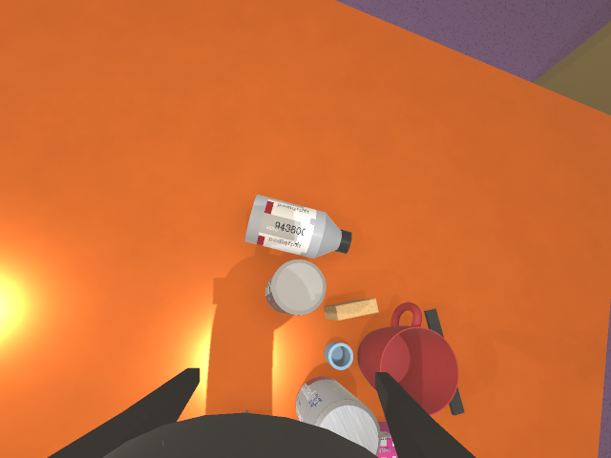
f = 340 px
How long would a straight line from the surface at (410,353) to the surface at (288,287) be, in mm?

233

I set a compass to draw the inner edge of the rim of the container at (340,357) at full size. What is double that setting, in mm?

24

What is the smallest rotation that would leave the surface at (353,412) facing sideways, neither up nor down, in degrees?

90

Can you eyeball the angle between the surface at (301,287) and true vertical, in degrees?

90

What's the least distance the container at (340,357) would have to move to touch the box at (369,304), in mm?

29

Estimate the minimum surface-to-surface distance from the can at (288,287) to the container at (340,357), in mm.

59

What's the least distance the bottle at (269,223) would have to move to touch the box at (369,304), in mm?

61

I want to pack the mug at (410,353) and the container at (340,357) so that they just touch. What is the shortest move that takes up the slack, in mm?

11

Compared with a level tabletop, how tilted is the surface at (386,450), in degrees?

0

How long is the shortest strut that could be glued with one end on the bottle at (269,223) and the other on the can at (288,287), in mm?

22

